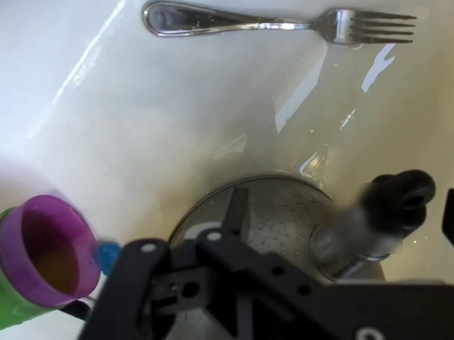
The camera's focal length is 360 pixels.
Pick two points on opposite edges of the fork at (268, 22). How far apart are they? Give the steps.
Actual span ≈ 22.1 cm
Edge pixels: (143, 17), (409, 28)
Apparent span = √((409 - 143)² + (28 - 17)²) = 266 px
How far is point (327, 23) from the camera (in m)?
0.297
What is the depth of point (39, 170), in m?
0.267
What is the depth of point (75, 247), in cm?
27.6
